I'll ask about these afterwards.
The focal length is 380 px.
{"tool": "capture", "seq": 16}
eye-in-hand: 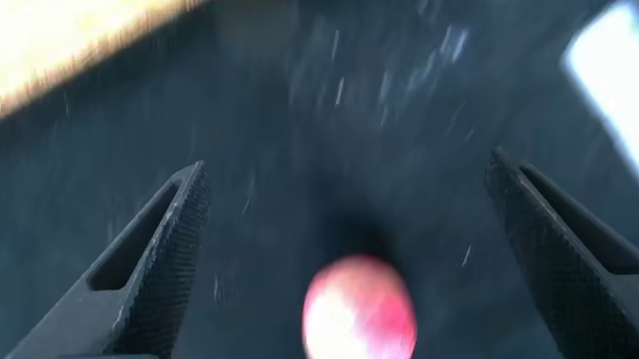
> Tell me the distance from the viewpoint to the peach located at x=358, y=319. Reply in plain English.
It's about 20.8 cm away.
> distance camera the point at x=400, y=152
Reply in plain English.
It's 24.3 cm away.
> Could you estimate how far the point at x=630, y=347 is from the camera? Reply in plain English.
The point at x=630, y=347 sits about 6.6 cm away.
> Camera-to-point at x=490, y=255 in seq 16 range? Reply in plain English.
Estimated at 26.6 cm.
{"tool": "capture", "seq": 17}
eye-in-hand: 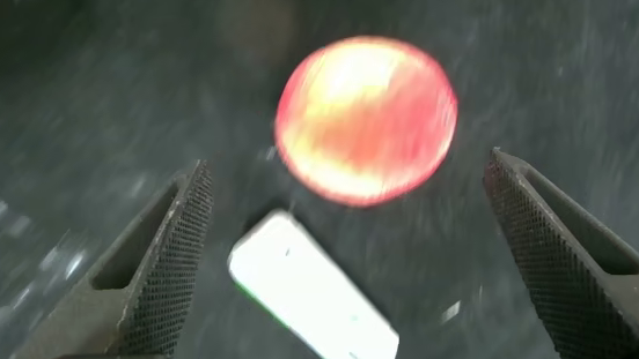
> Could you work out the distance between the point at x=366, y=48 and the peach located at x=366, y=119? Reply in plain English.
roughly 3.1 cm
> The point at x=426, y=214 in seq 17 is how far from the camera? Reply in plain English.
Close to 23.6 cm.
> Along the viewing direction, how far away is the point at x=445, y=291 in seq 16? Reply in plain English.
Estimated at 27.0 cm.
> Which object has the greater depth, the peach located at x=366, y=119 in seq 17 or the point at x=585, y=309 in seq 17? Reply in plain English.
The peach located at x=366, y=119 in seq 17 is the more distant one.
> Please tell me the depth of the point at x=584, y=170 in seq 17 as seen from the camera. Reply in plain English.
Looks like 28.8 cm.
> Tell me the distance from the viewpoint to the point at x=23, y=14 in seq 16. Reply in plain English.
It's 19.9 cm away.
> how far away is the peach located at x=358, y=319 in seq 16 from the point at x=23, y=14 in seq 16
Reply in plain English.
About 24.6 cm.
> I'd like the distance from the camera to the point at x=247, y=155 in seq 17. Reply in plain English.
The camera is 18.1 cm from the point at x=247, y=155 in seq 17.
